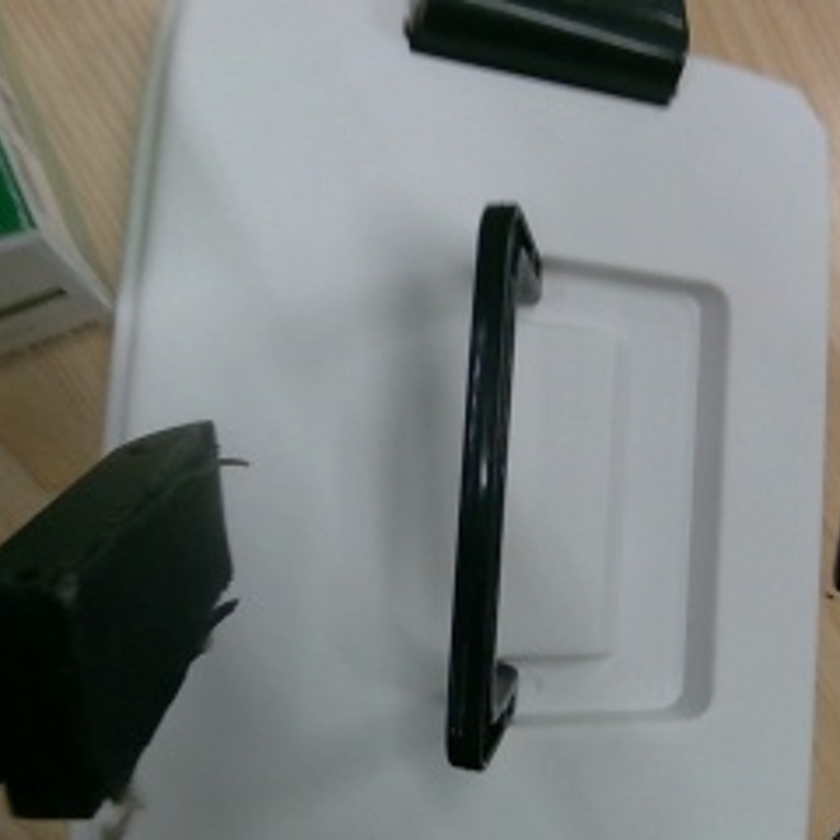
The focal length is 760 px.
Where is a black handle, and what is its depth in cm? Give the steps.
Pixel: (484, 488)
Opposite edges: (477, 769), (510, 203)
Size in the image = √((510 - 477)² + (769 - 203)²) = 567 px
Physical size ≈ 9.9 cm
Depth = focal length · physical size / size in the image = 760 · 9.9 / 567 = 13.3 cm
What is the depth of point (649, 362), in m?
0.195
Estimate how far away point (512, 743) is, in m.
0.172
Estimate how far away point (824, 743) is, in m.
0.231
